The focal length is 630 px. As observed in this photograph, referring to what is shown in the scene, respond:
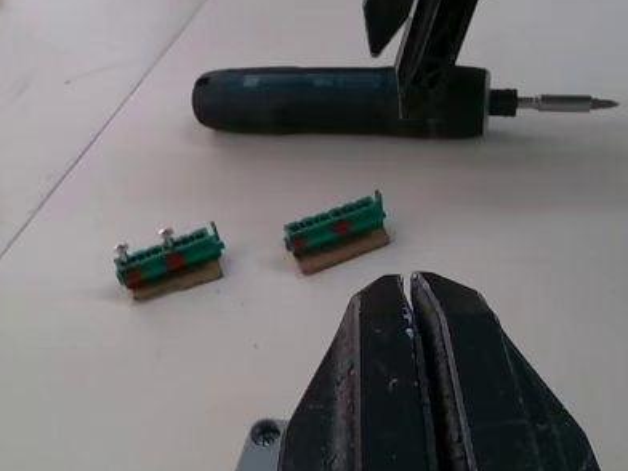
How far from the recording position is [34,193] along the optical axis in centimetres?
37.7

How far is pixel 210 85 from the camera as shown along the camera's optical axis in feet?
1.234

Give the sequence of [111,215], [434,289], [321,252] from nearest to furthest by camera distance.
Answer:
1. [434,289]
2. [321,252]
3. [111,215]

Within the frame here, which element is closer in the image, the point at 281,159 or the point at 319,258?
the point at 319,258

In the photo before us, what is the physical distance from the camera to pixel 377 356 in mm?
72

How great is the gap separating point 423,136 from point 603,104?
0.106 metres

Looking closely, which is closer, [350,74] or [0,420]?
[0,420]

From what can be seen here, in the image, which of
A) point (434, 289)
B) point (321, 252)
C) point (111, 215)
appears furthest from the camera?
point (111, 215)

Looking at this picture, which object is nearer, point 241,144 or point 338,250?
point 338,250

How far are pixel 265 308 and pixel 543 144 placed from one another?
178 mm

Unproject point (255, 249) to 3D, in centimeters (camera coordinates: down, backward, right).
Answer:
(0.6, -30.8, -2.8)

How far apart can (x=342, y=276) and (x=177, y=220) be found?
0.100 metres

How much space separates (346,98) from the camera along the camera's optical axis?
0.349 m

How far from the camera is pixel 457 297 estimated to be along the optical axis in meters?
0.080

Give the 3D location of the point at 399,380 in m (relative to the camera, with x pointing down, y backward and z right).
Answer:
(0.016, -0.068, 0.009)

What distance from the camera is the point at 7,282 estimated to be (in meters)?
0.318

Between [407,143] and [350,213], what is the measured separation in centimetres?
8.6

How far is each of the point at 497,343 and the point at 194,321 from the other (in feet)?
0.730

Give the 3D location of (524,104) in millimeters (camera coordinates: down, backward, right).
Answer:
(-72, -345, 116)

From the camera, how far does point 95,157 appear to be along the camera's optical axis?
393 mm

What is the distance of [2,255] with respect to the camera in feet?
1.109

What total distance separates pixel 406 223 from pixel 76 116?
0.258 m

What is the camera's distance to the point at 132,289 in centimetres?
29.2
